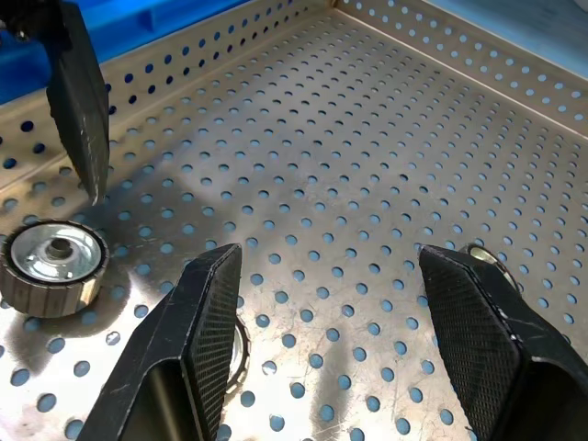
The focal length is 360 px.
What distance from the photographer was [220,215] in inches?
7.55

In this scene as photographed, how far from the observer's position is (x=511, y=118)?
0.31 meters

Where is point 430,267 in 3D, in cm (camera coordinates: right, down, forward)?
(3.8, 1.2, 9.8)

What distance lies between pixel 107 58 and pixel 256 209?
0.361 feet

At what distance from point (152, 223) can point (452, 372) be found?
14.9 cm

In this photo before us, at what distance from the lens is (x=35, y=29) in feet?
0.40

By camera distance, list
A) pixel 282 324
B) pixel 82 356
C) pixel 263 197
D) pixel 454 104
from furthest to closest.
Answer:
pixel 454 104, pixel 263 197, pixel 282 324, pixel 82 356

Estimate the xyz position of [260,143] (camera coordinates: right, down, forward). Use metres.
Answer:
(-0.019, -0.050, 0.228)

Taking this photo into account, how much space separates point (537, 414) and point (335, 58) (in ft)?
0.99

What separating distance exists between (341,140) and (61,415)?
0.21 metres

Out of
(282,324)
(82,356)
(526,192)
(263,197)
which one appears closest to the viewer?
(82,356)

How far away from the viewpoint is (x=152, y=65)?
21.3 centimetres

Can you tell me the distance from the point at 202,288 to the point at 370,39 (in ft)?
1.10

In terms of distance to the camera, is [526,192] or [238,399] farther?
[526,192]

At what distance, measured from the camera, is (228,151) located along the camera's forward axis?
0.22 meters

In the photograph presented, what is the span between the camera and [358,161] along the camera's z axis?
239mm

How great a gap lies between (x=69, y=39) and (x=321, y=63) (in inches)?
8.25

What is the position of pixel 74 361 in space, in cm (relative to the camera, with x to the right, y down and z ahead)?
(-8.3, 5.3, 13.7)

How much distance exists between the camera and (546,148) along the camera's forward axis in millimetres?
294

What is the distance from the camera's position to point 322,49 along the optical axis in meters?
0.31

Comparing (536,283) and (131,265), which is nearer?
(131,265)

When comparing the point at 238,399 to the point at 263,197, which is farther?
the point at 263,197

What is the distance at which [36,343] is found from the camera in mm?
138
